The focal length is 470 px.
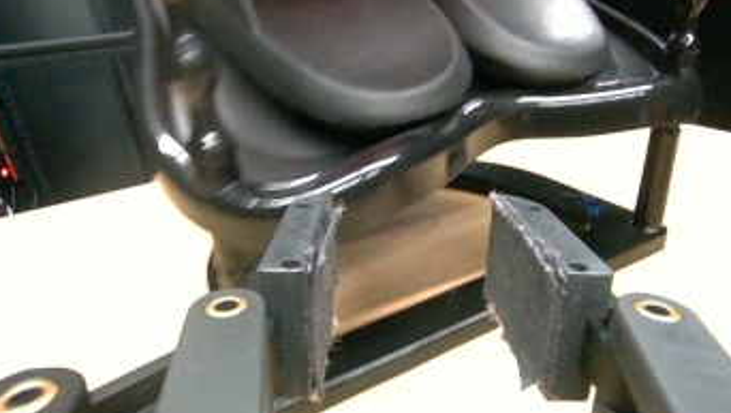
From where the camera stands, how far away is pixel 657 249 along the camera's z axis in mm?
288

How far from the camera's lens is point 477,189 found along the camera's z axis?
383mm

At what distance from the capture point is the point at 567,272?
73 mm

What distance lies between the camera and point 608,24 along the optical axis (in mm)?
284

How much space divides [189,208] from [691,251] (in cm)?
29.5

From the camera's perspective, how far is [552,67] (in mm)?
211

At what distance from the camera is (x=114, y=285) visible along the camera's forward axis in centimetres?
31.3

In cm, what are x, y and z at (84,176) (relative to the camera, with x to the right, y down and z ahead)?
(-101.7, -10.9, 167.6)

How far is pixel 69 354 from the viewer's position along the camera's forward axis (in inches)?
10.06

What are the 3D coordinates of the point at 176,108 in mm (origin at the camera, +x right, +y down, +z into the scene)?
(-74, -38, 181)

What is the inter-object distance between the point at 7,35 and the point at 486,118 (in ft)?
6.000

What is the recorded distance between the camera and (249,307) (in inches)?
2.74

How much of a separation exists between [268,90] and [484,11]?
10.6 cm

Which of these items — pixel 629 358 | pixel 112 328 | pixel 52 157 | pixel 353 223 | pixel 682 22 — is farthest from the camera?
pixel 52 157

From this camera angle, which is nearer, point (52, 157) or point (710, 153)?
point (710, 153)

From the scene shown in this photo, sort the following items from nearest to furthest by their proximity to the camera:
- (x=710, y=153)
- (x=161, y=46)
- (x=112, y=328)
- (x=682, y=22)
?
(x=161, y=46) → (x=682, y=22) → (x=112, y=328) → (x=710, y=153)

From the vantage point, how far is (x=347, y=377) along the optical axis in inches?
8.15

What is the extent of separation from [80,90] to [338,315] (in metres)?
1.654

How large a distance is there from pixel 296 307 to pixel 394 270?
0.745ft

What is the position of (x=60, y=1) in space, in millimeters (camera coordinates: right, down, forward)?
(-928, -626, 1407)

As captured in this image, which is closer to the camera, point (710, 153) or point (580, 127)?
point (580, 127)

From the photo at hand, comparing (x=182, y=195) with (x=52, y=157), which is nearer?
(x=182, y=195)

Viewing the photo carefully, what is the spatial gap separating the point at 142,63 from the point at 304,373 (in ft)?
0.571
